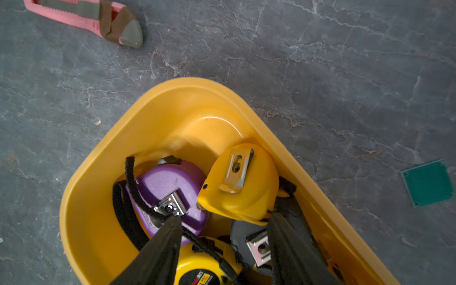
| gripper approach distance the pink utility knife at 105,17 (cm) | 13 |
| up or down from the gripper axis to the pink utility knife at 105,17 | up |
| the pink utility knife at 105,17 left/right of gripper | left |
